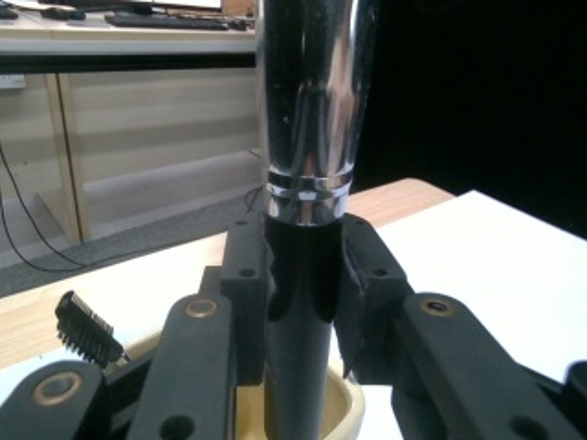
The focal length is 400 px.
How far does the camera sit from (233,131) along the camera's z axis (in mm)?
1655

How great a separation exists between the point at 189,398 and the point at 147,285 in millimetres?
339

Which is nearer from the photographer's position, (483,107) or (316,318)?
(316,318)

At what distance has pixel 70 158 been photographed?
1.22 metres

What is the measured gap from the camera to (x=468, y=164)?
1196 millimetres

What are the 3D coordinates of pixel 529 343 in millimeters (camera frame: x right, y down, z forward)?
(199, 105, 355)

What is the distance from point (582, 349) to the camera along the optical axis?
0.36 m

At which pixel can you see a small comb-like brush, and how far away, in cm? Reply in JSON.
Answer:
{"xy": [88, 330], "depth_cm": 12.9}

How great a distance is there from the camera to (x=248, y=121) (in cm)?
168.5

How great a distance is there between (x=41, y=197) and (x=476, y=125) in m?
1.36

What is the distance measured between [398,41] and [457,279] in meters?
1.10

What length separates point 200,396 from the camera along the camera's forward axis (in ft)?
0.17

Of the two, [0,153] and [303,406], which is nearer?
[303,406]

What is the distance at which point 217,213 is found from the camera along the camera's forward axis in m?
1.76

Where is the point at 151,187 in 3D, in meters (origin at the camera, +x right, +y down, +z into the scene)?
(-0.583, -0.131, 1.580)

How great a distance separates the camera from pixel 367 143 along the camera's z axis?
1.48 meters

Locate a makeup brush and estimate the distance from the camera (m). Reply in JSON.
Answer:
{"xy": [307, 184], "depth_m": 0.077}

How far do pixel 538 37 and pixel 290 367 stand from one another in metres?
1.17

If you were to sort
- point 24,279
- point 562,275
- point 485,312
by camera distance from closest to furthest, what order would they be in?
point 485,312, point 562,275, point 24,279
